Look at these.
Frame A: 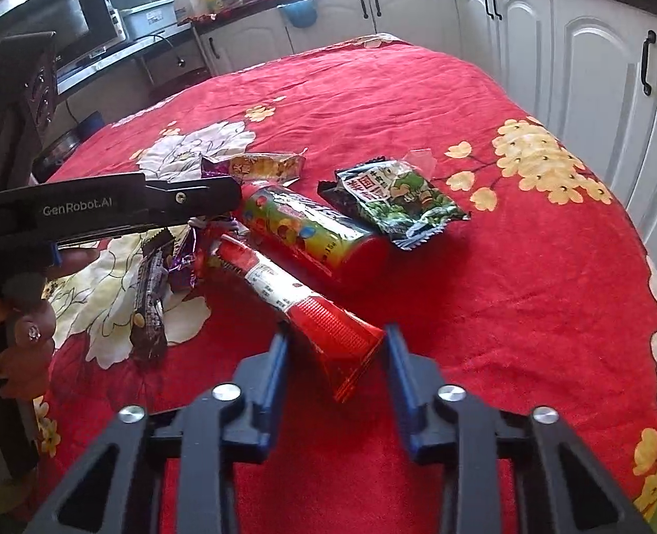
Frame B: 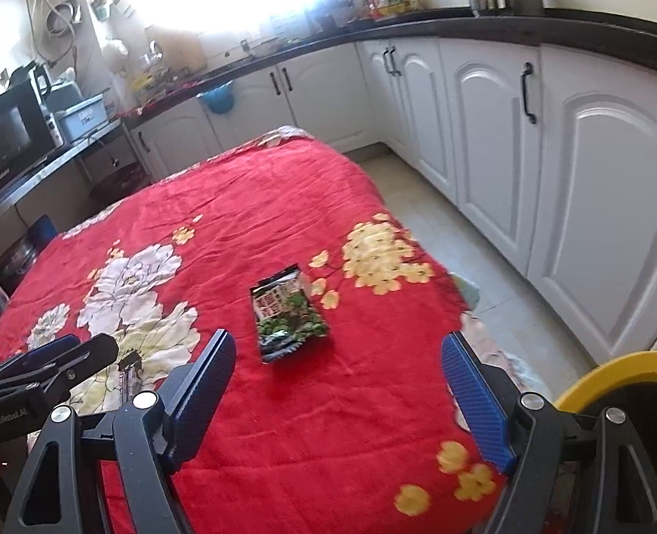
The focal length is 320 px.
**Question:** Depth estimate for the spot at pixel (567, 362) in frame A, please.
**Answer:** around 9.0 cm

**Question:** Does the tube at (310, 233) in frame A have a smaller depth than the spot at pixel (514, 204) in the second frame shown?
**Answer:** yes

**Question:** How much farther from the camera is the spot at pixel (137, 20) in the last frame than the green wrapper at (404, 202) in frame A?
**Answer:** 117.0 cm

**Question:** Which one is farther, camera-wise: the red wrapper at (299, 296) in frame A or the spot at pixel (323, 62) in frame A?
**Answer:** the spot at pixel (323, 62) in frame A

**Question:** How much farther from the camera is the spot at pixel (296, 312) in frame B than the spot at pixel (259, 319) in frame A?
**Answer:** 8.9 cm

